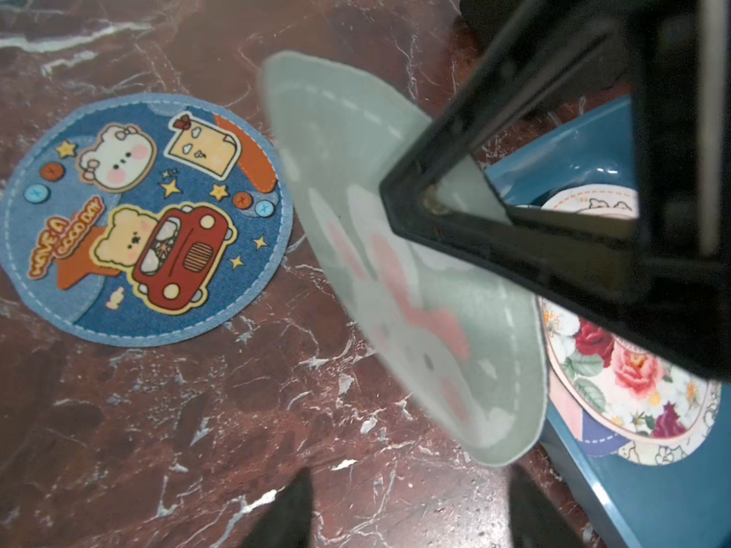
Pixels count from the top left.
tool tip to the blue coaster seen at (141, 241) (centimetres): 24.3
